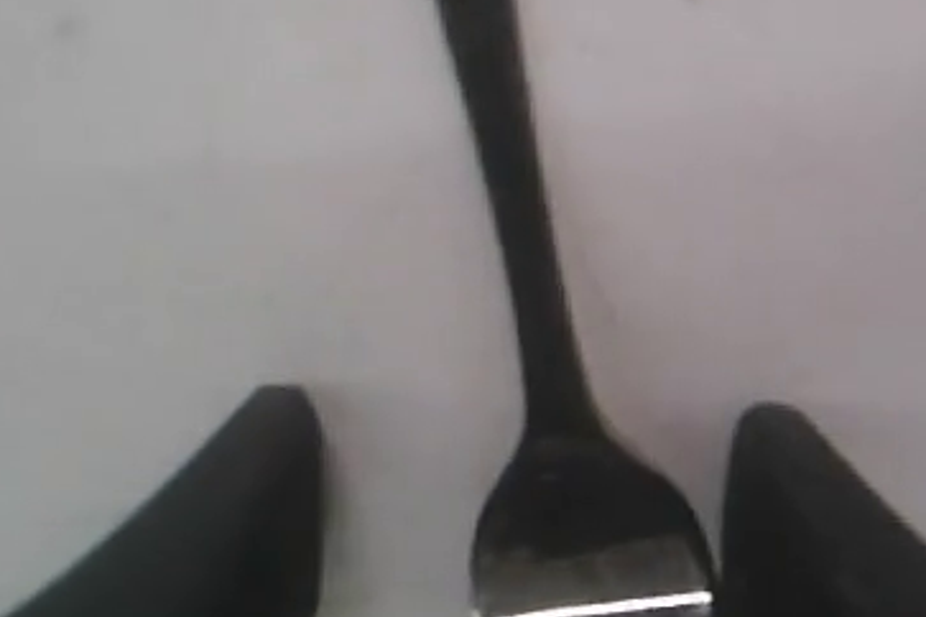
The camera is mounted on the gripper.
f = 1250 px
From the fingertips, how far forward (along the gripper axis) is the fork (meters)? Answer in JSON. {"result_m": 0.010}
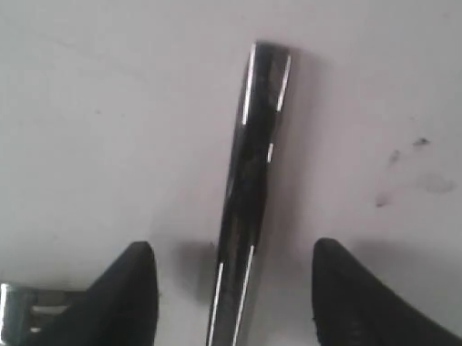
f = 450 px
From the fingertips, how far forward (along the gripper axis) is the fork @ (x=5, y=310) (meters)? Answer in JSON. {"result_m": 0.016}
